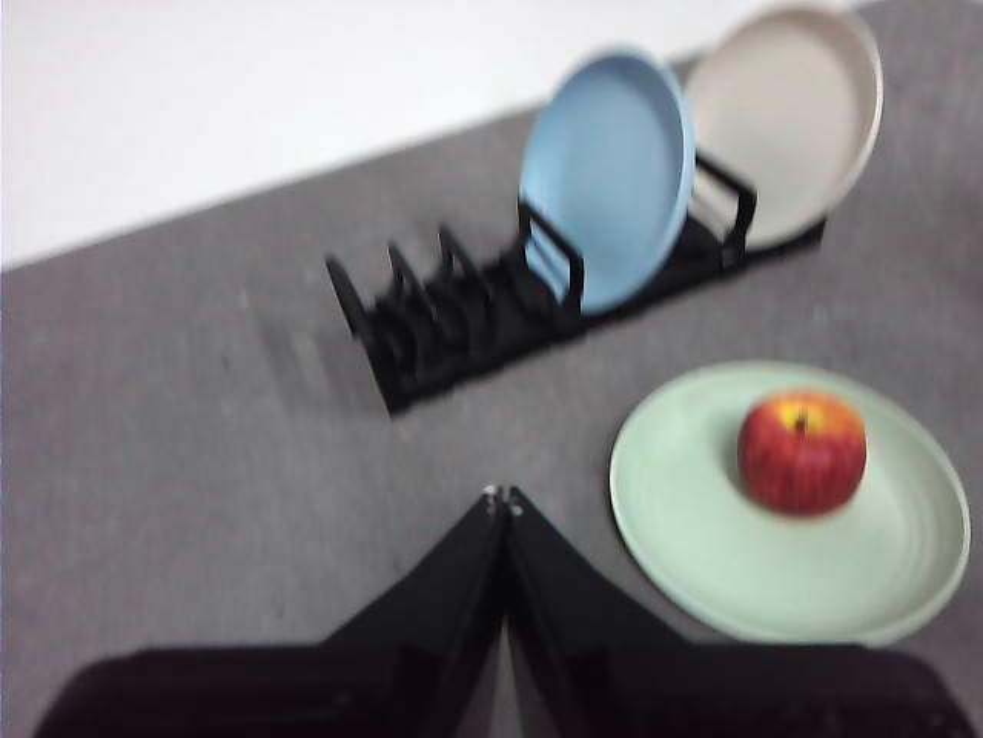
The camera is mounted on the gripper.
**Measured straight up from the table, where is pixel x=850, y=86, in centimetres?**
13.2 centimetres

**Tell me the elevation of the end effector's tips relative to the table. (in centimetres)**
27.9 centimetres

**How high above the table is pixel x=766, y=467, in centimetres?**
4.1 centimetres

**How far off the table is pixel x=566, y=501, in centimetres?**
0.0 centimetres

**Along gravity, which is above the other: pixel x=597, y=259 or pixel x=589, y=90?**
pixel x=589, y=90

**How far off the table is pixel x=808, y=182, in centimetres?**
7.3 centimetres

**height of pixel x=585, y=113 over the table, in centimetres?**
12.1 centimetres

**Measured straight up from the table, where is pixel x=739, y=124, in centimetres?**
7.9 centimetres

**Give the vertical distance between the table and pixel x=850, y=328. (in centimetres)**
0.0 centimetres

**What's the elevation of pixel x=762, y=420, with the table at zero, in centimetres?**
5.8 centimetres

